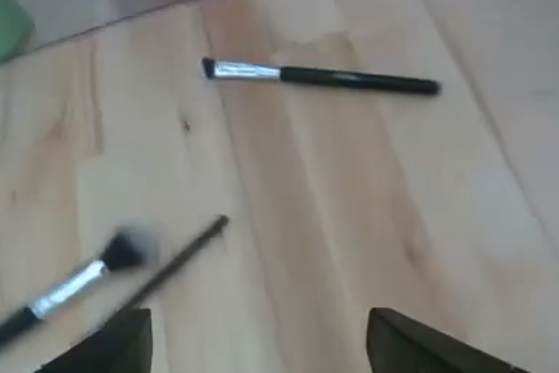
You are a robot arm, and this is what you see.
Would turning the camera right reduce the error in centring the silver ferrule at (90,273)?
No.

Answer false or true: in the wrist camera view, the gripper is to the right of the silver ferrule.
True.

